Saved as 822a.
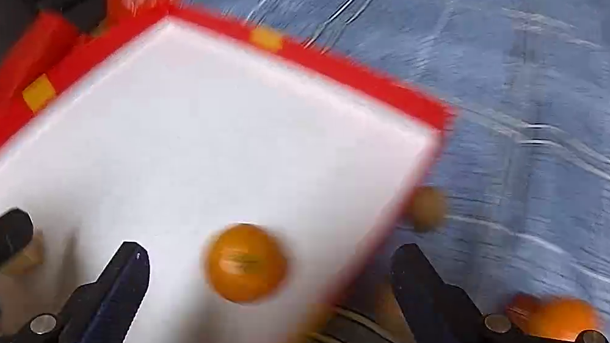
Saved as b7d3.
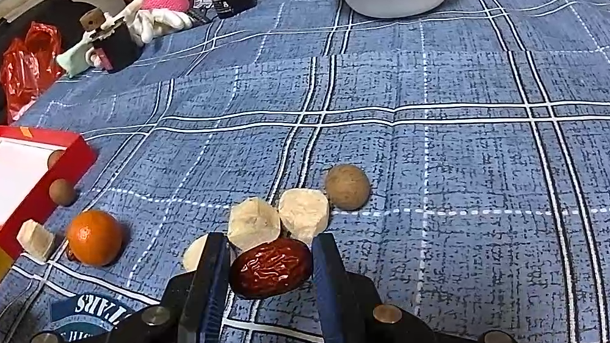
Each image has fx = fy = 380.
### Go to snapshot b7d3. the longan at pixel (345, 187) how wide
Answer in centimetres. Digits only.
2.2

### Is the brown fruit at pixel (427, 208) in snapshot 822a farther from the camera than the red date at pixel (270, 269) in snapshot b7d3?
Yep

